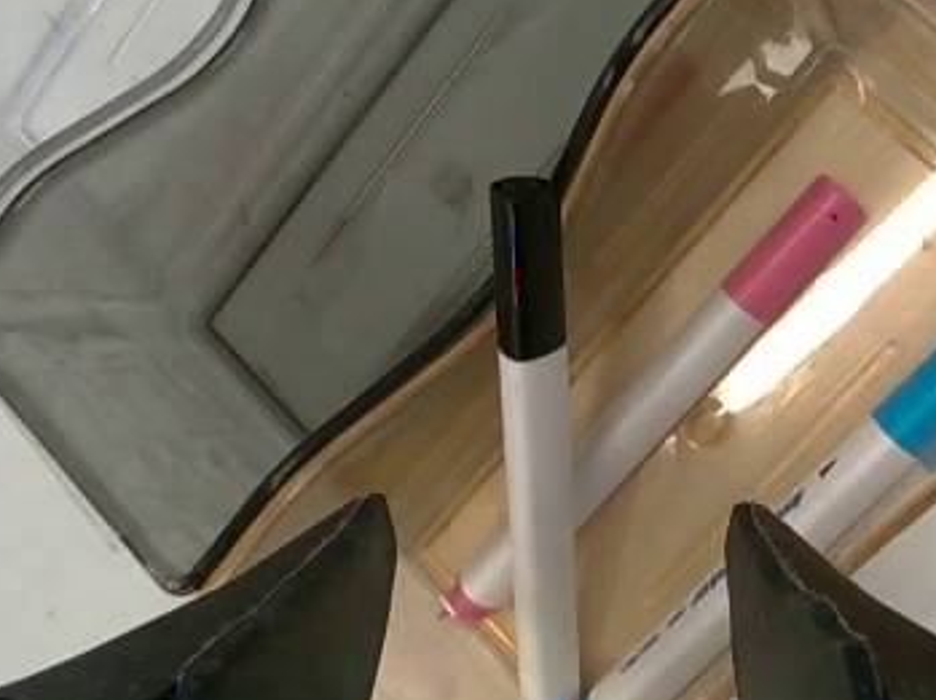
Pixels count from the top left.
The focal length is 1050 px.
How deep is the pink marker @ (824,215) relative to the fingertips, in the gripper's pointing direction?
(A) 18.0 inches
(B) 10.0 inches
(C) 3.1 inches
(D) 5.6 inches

(C)

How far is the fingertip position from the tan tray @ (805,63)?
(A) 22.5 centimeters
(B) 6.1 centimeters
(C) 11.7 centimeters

(C)

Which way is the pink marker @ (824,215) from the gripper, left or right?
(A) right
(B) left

(A)

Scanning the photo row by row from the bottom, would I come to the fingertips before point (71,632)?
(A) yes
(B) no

(B)

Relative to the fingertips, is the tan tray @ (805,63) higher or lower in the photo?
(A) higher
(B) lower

(A)

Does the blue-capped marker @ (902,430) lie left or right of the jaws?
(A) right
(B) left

(A)

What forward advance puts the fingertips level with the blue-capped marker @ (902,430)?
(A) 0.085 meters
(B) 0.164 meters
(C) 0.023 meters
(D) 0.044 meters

(D)

